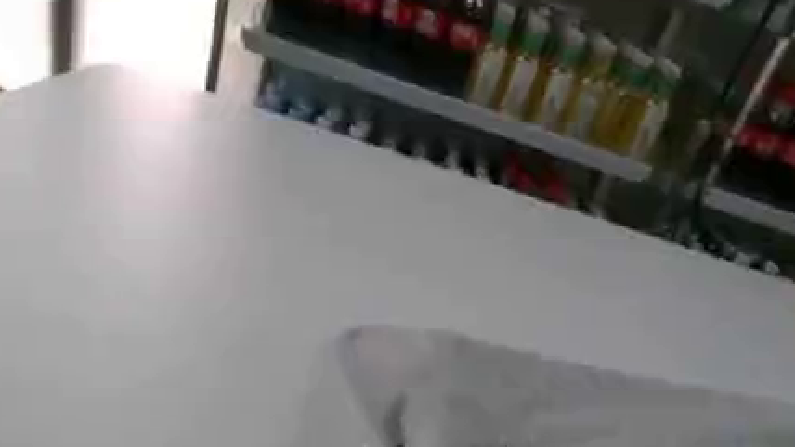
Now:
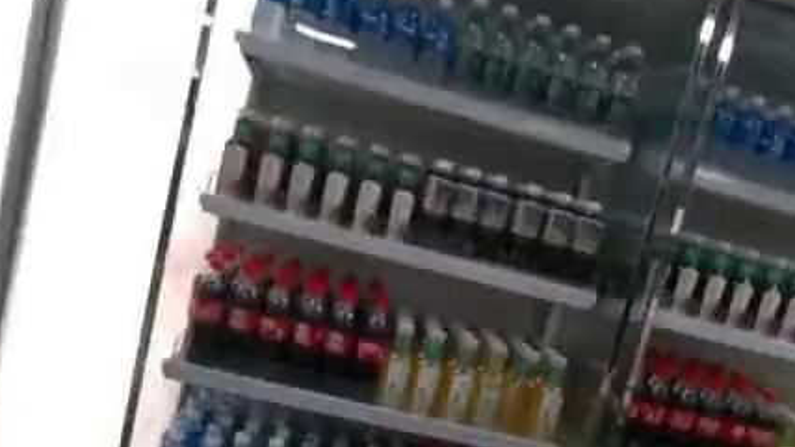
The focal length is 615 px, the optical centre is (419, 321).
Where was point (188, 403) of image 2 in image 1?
[268, 85]
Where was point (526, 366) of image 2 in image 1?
[634, 72]
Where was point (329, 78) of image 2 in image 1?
out of view
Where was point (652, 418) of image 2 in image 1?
[763, 148]
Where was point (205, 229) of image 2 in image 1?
out of view
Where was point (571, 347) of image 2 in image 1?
[688, 57]
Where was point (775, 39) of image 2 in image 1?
out of view
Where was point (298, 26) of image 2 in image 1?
out of view
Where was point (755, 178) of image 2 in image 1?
out of view
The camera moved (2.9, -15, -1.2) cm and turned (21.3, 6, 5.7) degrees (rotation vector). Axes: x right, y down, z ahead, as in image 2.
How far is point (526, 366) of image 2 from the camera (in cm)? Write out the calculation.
In image 1: (634, 72)
Lens distortion: small
Without the rotation = (634, 72) rotated by (-21.3, -6, -5.7) degrees = (538, 301)
Shift in y = 301 - 366 = -65 px
Pixels from centre = 301 - 321 = -20 px
Depth = (focal length × move down - pixels from centre × move ahead) / shift = (615 × (-15) - (-20) × (-1.2)) / (-65) = (-9225 - 24) / (-65) = -9249 / (-65) = 142.3 cm
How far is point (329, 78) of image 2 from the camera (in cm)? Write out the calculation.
In image 1: out of view, so can't triangulate
Estimated depth ≈ 130.2 cm
